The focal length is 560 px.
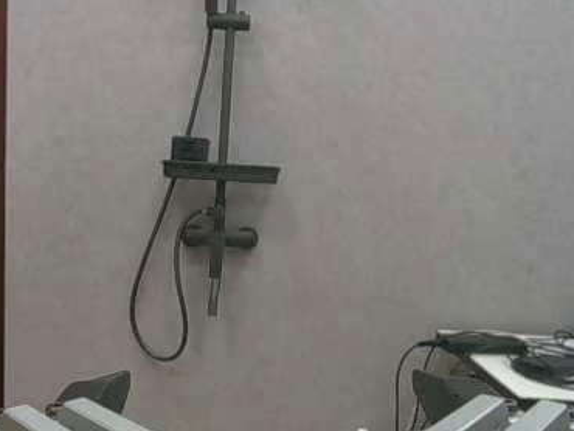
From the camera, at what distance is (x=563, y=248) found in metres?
1.469

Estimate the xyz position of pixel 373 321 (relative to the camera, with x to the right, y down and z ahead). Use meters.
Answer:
(0.212, 0.268, 1.439)

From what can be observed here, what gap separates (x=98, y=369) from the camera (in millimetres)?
1388

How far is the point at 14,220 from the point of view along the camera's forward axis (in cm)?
133.2

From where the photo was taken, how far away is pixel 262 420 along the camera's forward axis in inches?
56.36

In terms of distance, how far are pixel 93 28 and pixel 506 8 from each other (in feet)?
3.282

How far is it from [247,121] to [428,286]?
24.03 inches

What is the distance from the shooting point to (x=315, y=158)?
1402 mm

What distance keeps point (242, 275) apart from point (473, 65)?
0.761m

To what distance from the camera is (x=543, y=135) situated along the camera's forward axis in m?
1.447

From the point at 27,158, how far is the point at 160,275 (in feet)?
1.447

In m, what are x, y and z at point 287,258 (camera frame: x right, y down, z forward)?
(-0.002, 0.107, 1.412)

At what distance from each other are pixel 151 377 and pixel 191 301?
226 mm

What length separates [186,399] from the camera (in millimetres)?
1413

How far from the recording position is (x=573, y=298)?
1.477 meters

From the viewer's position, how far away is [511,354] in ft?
4.000

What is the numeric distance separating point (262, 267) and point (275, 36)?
56.6 centimetres

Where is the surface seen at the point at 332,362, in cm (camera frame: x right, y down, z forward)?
(11.2, 37.3, 143.7)
